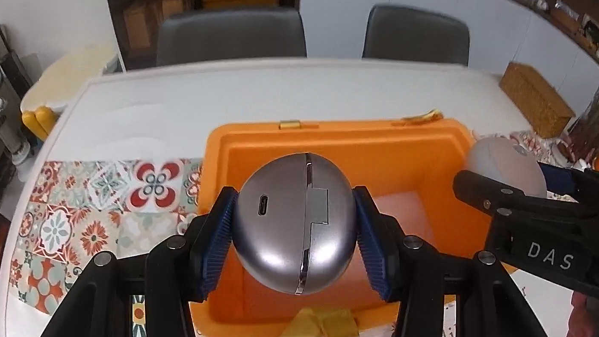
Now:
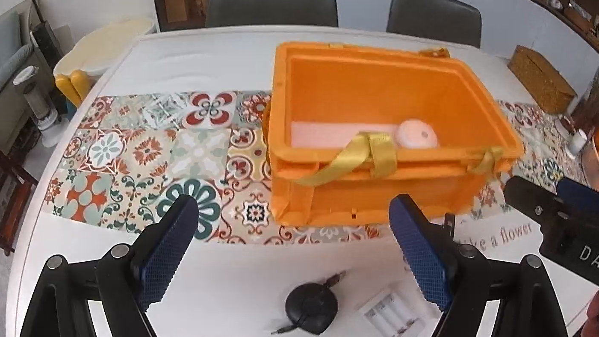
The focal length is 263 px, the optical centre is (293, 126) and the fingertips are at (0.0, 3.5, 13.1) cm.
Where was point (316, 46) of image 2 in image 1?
[262, 130]
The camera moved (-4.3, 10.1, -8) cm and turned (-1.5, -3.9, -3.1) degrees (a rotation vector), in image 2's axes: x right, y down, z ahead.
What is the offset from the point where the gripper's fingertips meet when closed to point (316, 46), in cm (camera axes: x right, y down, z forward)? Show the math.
In image 1: (262, 130)
Lens distortion: small
Corrected for the turn = (262, 130) rotated by (1.5, 3.9, 3.1) degrees = (280, 122)
Shift in y = 122 - 46 = 76 px
Pixels from centre = 122 - 126 = -4 px
Depth = (focal length * move down - pixels from centre * move ahead) / shift = (263 * 10.1 - (-4) * (-8)) / 76 = (2656.3 - 32) / 76 = 2624.3 / 76 = 34.5 cm
Right of the camera ~ 3.1 cm
Down from the camera ~ -10.8 cm
From the fingertips = (right, down, depth) - fingertips = (3.1, -10.8, 34.5) - (0.0, 3.5, 13.1) = (3.1, -14.3, 21.4) cm
Would closing now pinch that exact spot? no
